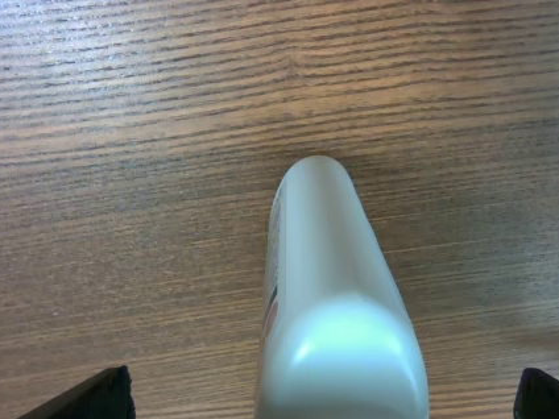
How long is a straight line from the fingertips to the white bottle? Roughly is fine.
Answer:
I'd put it at 3 cm.
